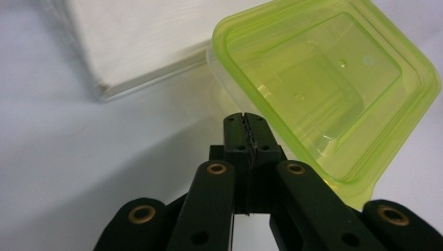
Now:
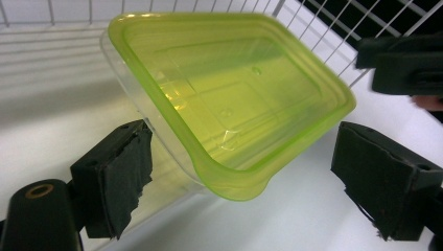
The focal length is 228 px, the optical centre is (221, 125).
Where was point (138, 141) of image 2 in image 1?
on the gripper
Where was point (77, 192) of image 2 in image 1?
on the gripper
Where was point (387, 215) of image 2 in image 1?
on the gripper
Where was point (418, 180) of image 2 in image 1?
on the gripper
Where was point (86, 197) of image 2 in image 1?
on the gripper
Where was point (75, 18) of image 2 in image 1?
out of view
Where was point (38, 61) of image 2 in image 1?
out of view
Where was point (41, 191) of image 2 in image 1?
on the gripper
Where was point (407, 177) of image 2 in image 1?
on the gripper
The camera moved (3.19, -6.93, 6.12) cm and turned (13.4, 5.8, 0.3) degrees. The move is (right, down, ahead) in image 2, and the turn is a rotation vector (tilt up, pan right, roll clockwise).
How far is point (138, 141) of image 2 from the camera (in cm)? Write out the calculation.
Match in image 1: it moves with the camera, so can't triangulate
Estimated depth ≈ 8.5 cm
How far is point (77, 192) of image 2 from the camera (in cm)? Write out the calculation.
Match in image 1: it moves with the camera, so can't triangulate
Estimated depth ≈ 6.2 cm
